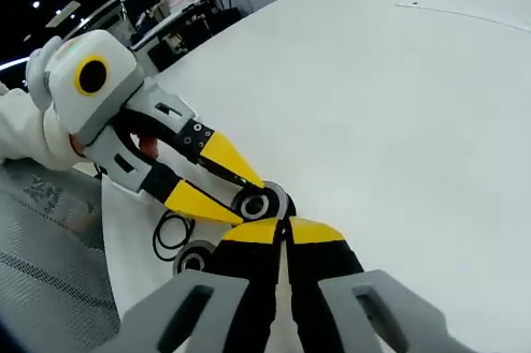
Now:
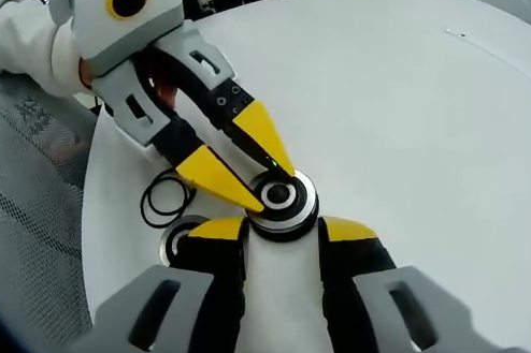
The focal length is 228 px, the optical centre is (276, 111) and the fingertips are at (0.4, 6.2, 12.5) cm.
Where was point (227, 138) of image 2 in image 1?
[205, 170]
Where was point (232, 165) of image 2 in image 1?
[211, 191]
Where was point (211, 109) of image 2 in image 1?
[183, 149]
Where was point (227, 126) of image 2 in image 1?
[199, 159]
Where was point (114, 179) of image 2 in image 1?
[128, 231]
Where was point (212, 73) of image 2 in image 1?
[176, 118]
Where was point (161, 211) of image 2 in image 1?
[170, 246]
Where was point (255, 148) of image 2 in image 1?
[225, 172]
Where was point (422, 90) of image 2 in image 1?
[380, 72]
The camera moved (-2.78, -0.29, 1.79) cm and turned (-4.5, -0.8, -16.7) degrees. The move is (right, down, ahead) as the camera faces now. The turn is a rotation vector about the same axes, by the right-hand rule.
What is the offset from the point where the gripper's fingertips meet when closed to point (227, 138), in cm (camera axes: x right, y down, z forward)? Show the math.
In image 1: (205, 170)
Lens distortion: too large to triangulate
Depth ≈ 19.1 cm
Right of the camera = (x - centre x) · depth / focal length = (227 - 276) · 19.1 / 228 = -4.1 cm
Down from the camera = (y - centre y) · depth / focal length = (138 - 111) · 19.1 / 228 = 2.3 cm
From the fingertips = (right, down, depth) - fingertips = (-4.1, 2.3, 19.1) - (0.4, 6.2, 12.5) = (-4.5, -3.9, 6.6) cm
Between the fingers? no
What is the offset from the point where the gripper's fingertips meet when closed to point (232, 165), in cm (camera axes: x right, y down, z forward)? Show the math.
In image 1: (211, 191)
Lens distortion: too large to triangulate
Depth ≈ 16.7 cm
Right of the camera ≈ -3.3 cm
Down from the camera ≈ 4.1 cm
From the fingertips = (right, down, depth) - fingertips = (-3.3, 4.1, 16.7) - (0.4, 6.2, 12.5) = (-3.7, -2.1, 4.2) cm
Between the fingers? no
